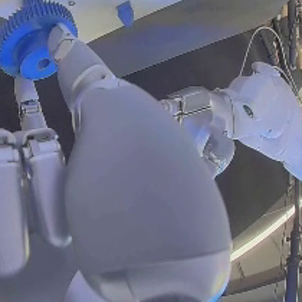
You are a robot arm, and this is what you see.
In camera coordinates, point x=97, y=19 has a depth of 24 cm.
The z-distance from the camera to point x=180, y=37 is 46 cm.
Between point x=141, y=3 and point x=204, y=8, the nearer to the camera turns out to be point x=141, y=3.
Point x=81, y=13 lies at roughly 21 cm from the camera.
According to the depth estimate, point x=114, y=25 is 27 cm from the camera.
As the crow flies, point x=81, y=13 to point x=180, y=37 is 31 cm.
